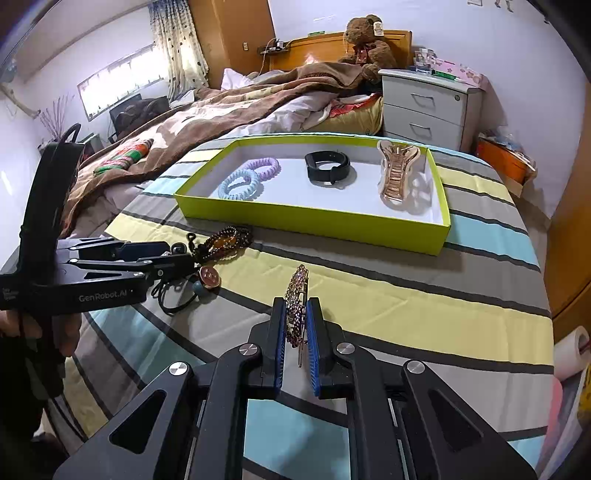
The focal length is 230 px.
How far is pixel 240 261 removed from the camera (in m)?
0.193

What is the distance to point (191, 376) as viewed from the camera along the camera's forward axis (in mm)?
62

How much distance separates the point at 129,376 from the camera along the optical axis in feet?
0.416

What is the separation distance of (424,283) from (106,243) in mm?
276

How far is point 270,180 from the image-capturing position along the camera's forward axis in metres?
0.270

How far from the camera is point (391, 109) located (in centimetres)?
80.3

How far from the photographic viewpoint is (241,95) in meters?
1.113

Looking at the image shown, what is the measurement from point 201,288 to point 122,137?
2421mm

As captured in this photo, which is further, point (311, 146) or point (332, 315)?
point (311, 146)

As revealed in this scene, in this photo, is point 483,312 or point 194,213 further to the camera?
point 194,213

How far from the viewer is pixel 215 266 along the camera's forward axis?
0.194 metres

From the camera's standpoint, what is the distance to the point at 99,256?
0.499ft

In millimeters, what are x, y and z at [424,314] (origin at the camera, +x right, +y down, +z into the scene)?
(90, 46, 134)

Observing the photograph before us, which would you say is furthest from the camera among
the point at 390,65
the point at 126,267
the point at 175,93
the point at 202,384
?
the point at 175,93

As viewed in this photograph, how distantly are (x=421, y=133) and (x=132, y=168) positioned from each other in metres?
1.140

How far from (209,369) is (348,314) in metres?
0.103

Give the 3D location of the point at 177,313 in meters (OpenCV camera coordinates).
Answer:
(-0.096, 0.054, 0.165)

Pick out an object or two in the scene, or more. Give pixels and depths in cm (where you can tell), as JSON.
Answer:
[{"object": "black band", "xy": [327, 168]}, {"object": "green tray", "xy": [318, 222], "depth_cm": 18.3}, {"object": "rhinestone hair clip", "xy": [296, 299], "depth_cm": 12.5}, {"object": "striped desk", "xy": [388, 295], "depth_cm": 14.9}]
